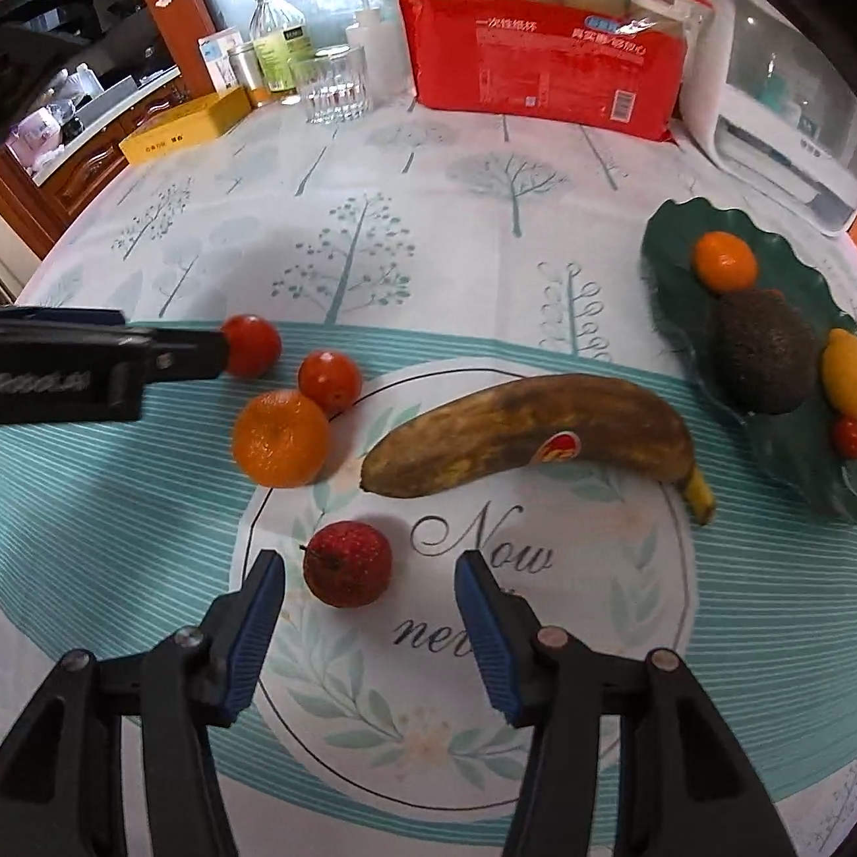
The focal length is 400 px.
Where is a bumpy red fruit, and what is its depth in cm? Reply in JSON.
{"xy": [346, 563], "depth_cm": 13.4}
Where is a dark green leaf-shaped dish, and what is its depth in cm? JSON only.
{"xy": [671, 223], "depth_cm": 17.3}
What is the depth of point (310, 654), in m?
0.15
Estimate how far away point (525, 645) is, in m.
0.08
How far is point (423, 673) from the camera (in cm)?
13.8
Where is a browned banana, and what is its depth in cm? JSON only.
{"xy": [533, 434], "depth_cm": 13.5}
